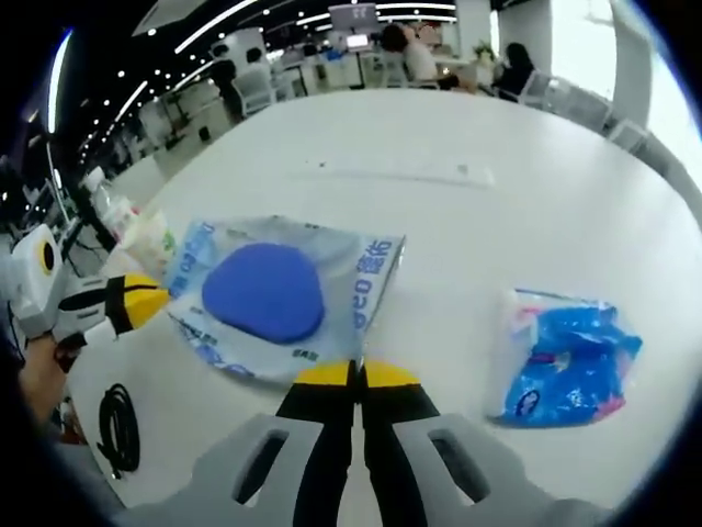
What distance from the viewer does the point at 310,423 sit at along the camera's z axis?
0.061m

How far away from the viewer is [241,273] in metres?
0.168

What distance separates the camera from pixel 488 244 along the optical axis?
189 millimetres

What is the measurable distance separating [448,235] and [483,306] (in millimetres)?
76

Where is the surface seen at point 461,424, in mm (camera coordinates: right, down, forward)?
(33, 52, 54)

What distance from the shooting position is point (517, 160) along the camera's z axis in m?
0.275

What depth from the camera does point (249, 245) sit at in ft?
0.600

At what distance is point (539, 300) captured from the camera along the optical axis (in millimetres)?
145

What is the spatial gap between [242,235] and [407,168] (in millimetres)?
214

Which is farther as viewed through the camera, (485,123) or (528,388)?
(485,123)

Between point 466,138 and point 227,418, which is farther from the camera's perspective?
point 466,138

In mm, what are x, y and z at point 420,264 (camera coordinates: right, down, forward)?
(54, 4, 188)

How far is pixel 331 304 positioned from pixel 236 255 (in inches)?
3.93

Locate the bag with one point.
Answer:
(273,296)

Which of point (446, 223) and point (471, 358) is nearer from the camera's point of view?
point (471, 358)

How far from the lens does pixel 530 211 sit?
0.206m

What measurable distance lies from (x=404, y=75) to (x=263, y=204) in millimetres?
2345

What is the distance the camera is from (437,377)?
0.130 meters
